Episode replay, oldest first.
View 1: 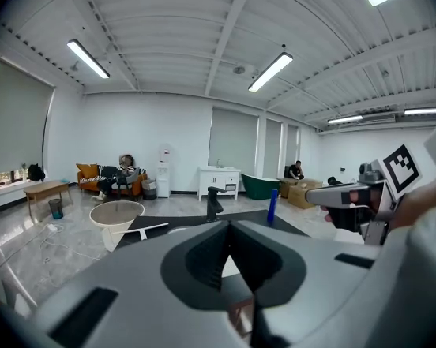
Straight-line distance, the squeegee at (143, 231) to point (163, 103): three hundred twenty-five centimetres.
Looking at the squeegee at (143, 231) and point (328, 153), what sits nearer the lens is the squeegee at (143, 231).
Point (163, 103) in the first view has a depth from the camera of two hundred sixty-six centimetres.
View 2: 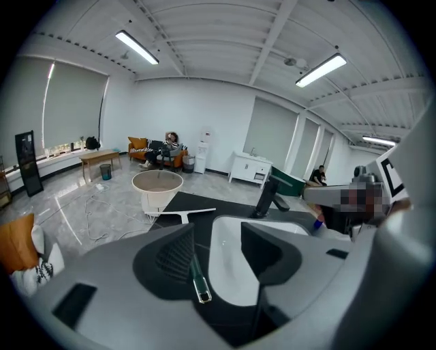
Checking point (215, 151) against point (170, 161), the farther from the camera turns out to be point (215, 151).
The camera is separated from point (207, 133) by two hundred fifty-four centimetres.
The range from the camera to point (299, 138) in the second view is two hundred sixty-one centimetres.
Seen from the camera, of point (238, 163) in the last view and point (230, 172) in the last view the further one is point (230, 172) in the last view.
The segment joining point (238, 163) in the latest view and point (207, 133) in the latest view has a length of one hundred nine centimetres.
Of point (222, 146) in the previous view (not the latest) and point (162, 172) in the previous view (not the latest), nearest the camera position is point (162, 172) in the previous view (not the latest).
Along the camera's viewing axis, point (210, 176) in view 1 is two hundred seventy-seven centimetres out.
